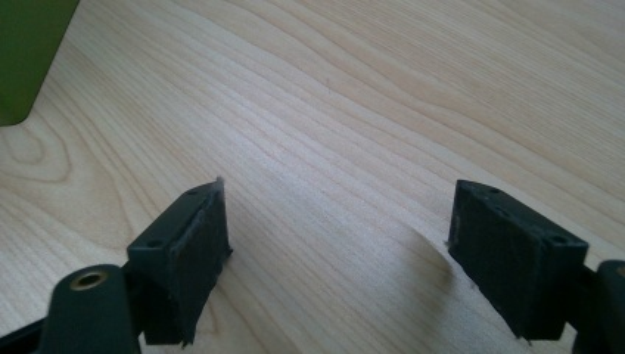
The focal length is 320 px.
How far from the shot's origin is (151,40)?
0.160m

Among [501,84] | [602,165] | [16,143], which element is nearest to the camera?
[16,143]

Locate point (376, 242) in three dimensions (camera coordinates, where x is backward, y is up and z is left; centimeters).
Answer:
(-11.7, -2.4, -2.4)

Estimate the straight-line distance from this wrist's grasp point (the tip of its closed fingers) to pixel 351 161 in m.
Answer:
0.027

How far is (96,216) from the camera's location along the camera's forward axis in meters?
0.113

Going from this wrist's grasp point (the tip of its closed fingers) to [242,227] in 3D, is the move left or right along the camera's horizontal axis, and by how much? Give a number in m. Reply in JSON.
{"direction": "left", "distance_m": 0.034}

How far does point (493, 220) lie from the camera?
7.7 cm

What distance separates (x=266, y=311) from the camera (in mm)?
102

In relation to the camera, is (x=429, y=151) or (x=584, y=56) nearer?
(x=429, y=151)

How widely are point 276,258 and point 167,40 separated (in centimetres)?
12.6

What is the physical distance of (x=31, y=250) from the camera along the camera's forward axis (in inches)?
4.14

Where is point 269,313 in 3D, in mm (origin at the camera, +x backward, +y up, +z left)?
(-102, -43, 13)

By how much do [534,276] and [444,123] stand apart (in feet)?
0.321

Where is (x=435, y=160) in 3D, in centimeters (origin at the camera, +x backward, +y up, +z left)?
(-13.8, 0.8, -5.4)

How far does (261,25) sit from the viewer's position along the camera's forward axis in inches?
6.83

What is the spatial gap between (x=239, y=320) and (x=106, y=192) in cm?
6.8

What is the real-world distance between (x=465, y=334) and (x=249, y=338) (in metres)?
0.069

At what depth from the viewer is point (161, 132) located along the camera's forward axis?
0.133 metres

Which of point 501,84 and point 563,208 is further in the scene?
point 501,84

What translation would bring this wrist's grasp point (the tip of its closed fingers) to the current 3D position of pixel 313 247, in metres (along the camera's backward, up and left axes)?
(-0.002, -0.016, 0.008)

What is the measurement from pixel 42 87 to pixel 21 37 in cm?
2.0

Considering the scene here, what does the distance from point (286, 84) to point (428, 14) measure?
10.7cm

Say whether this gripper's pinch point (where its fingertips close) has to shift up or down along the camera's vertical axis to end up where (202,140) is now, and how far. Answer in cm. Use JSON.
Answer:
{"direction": "up", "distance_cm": 2.4}

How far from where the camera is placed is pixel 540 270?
6.4 centimetres

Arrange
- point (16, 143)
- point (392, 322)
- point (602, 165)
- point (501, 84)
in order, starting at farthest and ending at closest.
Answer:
point (501, 84)
point (602, 165)
point (16, 143)
point (392, 322)

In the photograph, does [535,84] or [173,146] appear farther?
[535,84]

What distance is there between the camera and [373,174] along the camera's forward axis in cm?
13.2
